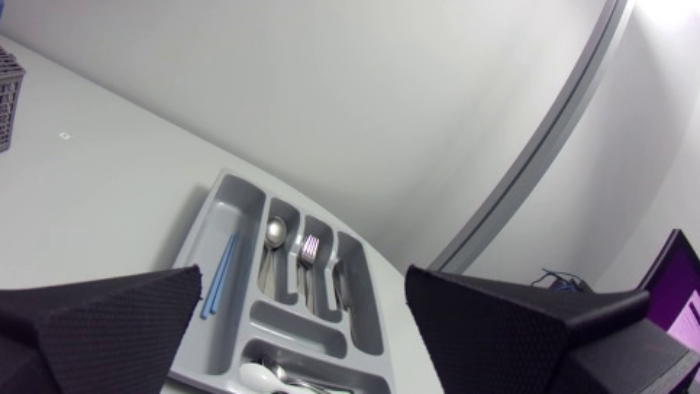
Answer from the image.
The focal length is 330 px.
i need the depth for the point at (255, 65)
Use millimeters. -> It's roughly 651 mm from the lens.
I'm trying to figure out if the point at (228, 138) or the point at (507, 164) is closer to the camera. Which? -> Closer: the point at (228, 138)
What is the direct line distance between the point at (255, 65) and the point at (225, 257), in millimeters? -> About 437 mm, straight-line.
